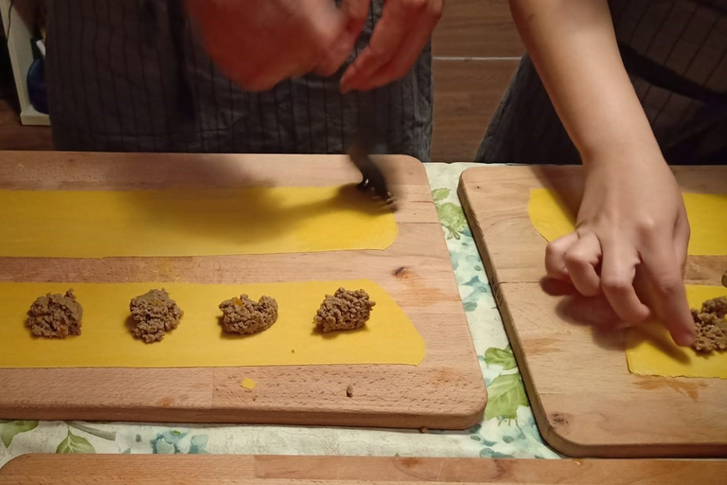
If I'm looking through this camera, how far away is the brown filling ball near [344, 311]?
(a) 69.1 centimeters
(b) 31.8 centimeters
a
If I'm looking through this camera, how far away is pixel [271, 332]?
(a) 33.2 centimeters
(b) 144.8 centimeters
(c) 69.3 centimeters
c
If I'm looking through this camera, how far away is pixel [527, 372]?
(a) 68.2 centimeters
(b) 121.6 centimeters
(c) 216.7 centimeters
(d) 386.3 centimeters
a
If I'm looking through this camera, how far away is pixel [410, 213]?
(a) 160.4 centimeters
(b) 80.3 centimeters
b
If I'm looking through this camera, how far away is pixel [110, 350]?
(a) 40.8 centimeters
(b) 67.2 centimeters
b
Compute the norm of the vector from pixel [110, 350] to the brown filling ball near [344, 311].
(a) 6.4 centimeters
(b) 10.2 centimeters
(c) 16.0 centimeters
c
